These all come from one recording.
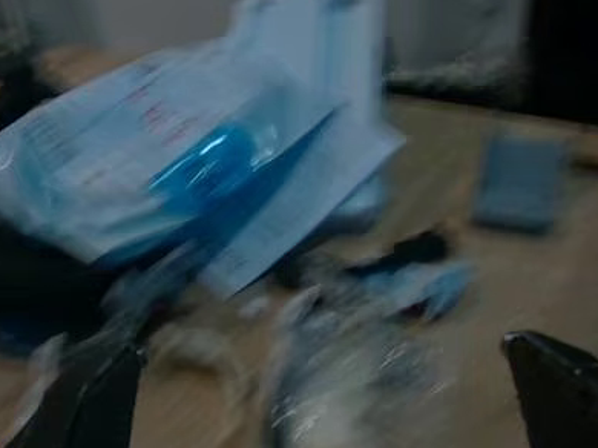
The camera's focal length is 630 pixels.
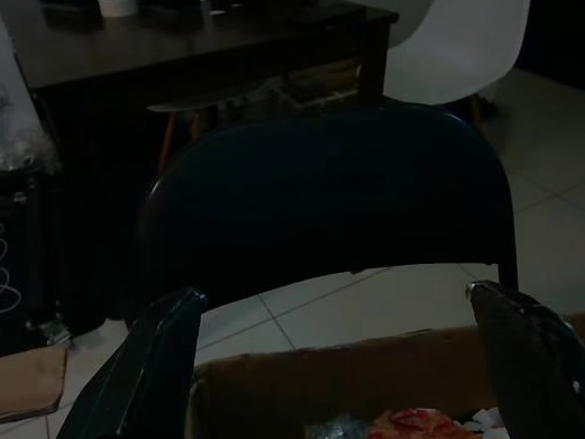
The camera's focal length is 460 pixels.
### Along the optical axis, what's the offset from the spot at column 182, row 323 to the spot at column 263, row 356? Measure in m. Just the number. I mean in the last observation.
0.325

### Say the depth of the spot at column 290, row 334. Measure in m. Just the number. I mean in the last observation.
1.115

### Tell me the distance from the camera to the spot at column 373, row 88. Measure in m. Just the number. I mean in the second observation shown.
0.983

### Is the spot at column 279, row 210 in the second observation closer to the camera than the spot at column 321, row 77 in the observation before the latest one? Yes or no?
No.

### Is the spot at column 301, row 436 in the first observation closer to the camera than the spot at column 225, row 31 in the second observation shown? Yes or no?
Yes.

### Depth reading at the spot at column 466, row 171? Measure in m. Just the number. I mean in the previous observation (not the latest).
0.409

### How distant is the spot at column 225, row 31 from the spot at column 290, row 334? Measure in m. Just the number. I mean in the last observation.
0.691

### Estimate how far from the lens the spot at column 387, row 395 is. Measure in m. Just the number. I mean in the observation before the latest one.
0.251

